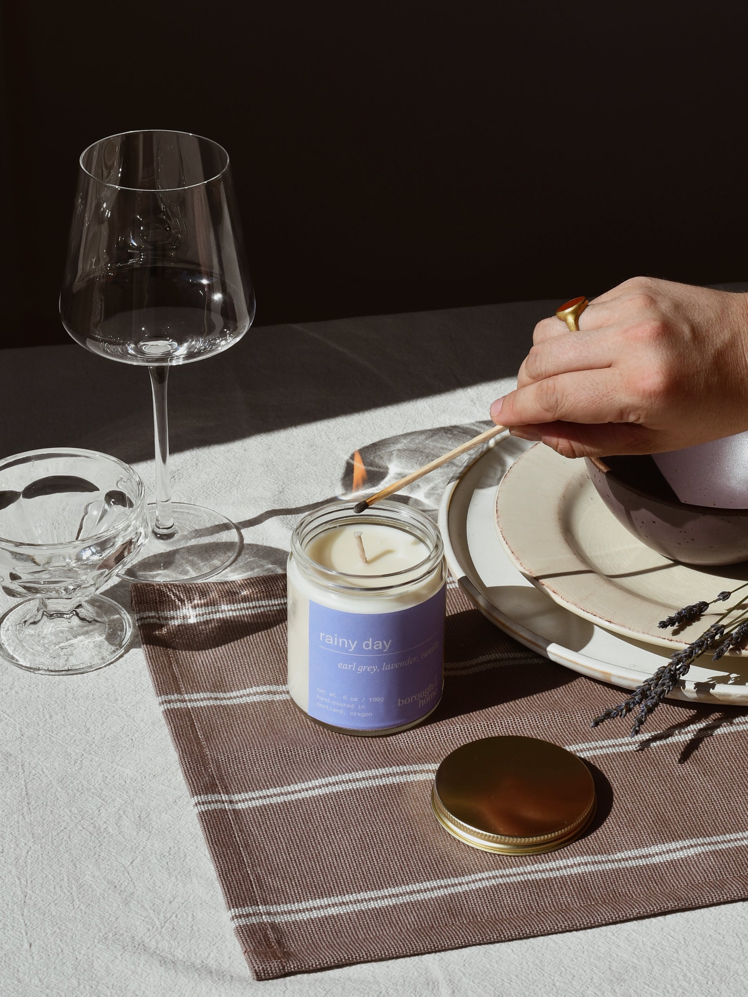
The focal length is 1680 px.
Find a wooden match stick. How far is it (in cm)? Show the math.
Pixel: (429, 468)
Edge pixels: (353, 510), (505, 426)
Size in pixels = sqrt((505 - 353)^2 + (510 - 426)^2) = 174 px
True size: about 8.1 cm
Distance = focal length * true size / size in pixels = 1680 * 8.1 / 174 = 78.2 cm
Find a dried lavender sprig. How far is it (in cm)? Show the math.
Pixel: (661, 681)
Edge pixels: (592, 726), (723, 625)
Size in pixels = sqrt((723 - 592)^2 + (726 - 625)^2) = 165 px
True size: about 7.3 cm
Distance = focal length * true size / size in pixels = 1680 * 7.3 / 165 = 74.3 cm
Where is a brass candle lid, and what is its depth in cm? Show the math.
Pixel: (512, 795)
Edge pixels: (433, 791), (594, 798)
Size in pixels = sqrt((594 - 433)^2 + (798 - 791)^2) = 161 px
True size: about 6.9 cm
Distance = focal length * true size / size in pixels = 1680 * 6.9 / 161 = 72.0 cm
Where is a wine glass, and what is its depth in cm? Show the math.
Pixel: (160, 302)
Edge pixels: (143, 131), (183, 577)
Size in pixels = sqrt((183 - 143)^2 + (577 - 131)^2) = 448 px
True size: about 22.9 cm
Distance = focal length * true size / size in pixels = 1680 * 22.9 / 448 = 85.9 cm
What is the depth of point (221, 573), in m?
0.89
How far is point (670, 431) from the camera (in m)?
0.82
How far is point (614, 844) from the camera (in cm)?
70.7
